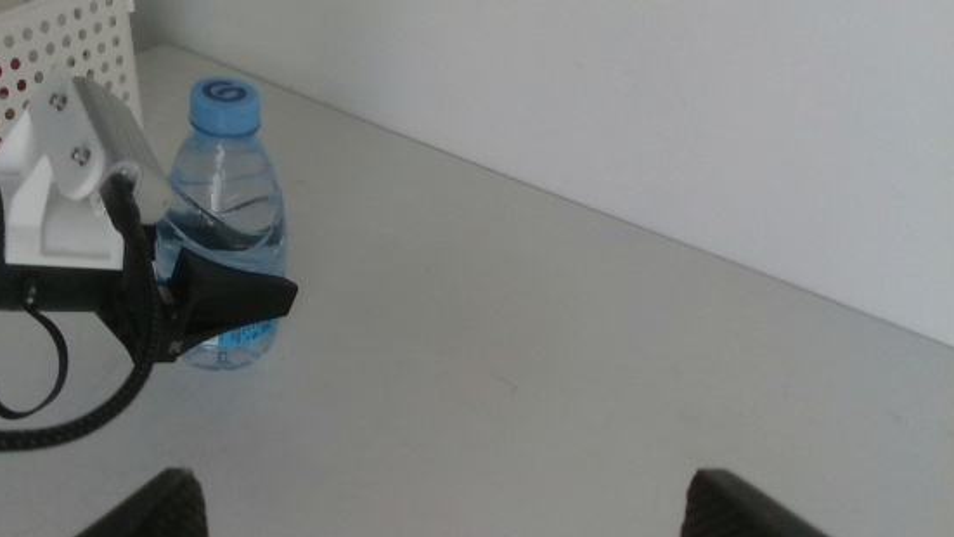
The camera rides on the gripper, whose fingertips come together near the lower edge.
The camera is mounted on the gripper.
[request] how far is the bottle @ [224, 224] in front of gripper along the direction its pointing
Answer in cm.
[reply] around 28.8 cm
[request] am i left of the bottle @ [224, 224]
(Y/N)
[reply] N
